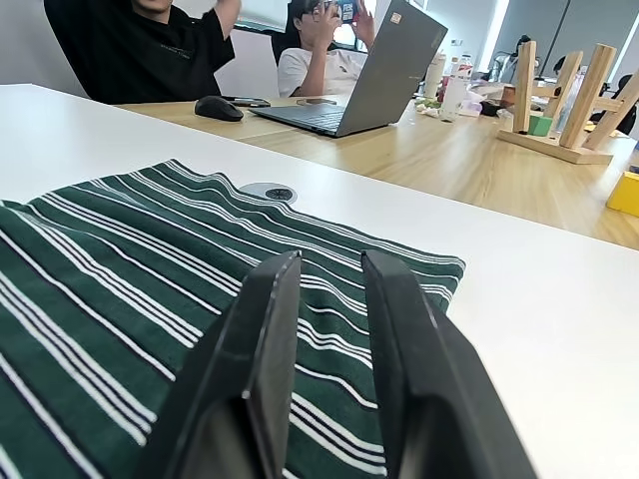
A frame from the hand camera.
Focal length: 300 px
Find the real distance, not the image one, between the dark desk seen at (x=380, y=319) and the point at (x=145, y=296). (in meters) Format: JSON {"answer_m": null}
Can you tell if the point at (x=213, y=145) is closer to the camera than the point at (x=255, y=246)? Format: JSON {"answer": false}
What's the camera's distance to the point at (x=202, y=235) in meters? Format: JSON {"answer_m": 0.214}
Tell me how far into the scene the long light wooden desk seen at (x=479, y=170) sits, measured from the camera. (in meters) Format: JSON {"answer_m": 0.505}
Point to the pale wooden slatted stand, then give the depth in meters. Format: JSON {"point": [584, 100], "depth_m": 0.553}
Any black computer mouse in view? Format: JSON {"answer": true}
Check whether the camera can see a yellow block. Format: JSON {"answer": true}
